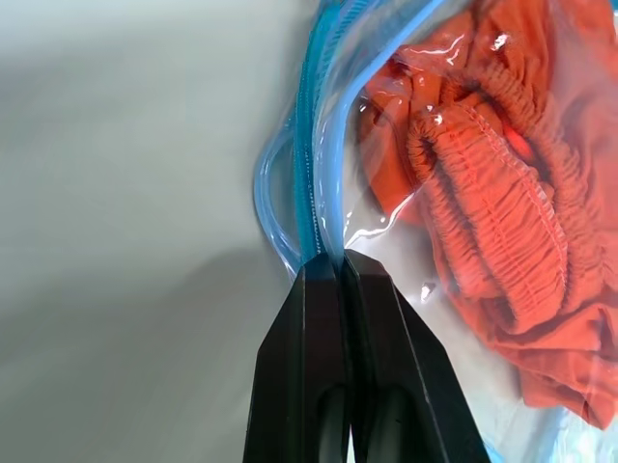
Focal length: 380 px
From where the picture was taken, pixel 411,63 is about 130mm away.
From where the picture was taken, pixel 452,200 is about 130mm away.
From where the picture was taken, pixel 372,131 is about 127mm away.
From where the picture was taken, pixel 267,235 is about 121mm away.
